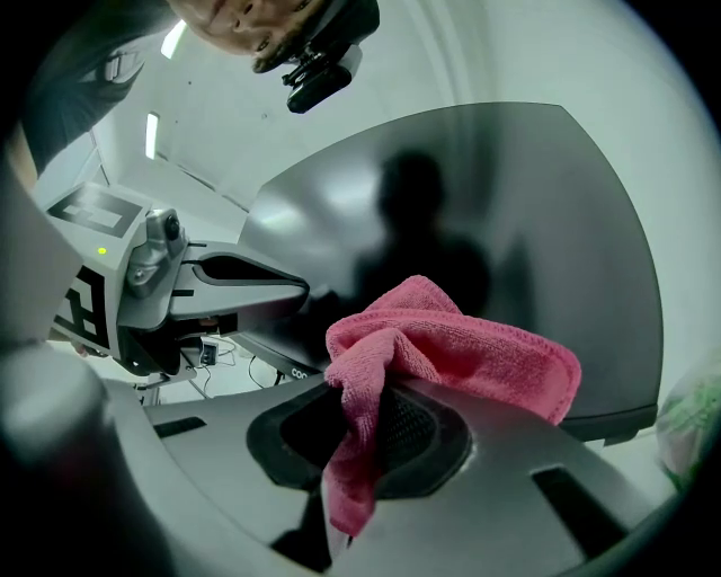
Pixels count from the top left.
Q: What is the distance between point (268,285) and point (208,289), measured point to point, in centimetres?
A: 4.4 centimetres
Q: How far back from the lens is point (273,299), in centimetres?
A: 12.1 centimetres
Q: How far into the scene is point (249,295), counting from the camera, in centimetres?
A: 11.1 centimetres
